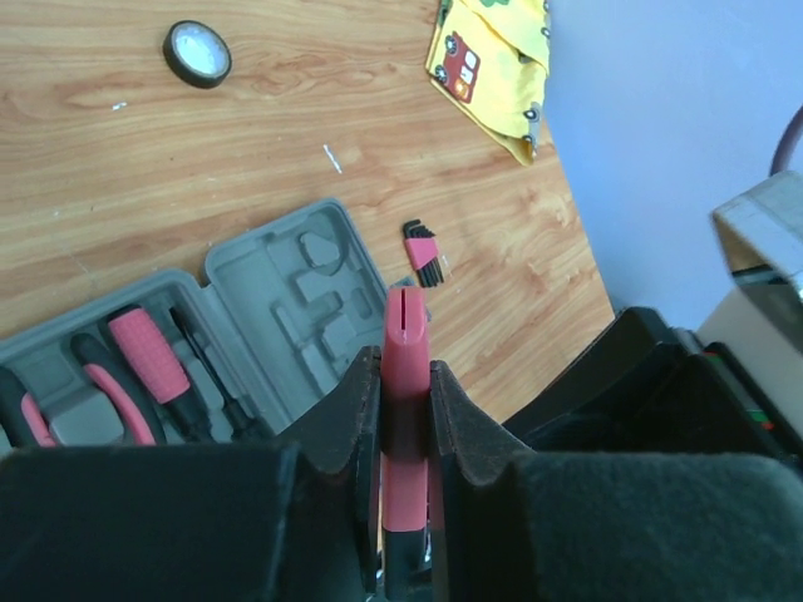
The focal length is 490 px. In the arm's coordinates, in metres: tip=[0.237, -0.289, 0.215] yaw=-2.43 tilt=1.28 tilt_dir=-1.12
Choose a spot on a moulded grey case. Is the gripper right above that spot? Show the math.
Moulded grey case: at (296, 282)
Going straight down, the gripper lands at: (199, 406)
Error right in the picture ≈ 0.056 m
Error up in the picture ≈ 0.092 m
Picture right, in the arm's axes = (cos(yaw), sin(yaw)) = (cos(-2.43), sin(-2.43)) = (-0.757, -0.653)
Picture up, in the arm's axes = (-sin(yaw), cos(yaw)) = (0.653, -0.757)
Move = error right × picture right + error up × picture up = 0.056 × (-0.757, -0.653) + 0.092 × (0.653, -0.757) = (0.018, -0.106) m
Goal = tip + move = (0.237, -0.289) + (0.018, -0.106) = (0.255, -0.395) m
Length of the move = √(0.018² + (-0.106)²) = 0.108 m
Lined up (within 0.02 m)? 0.108 ≥ 0.02, so no
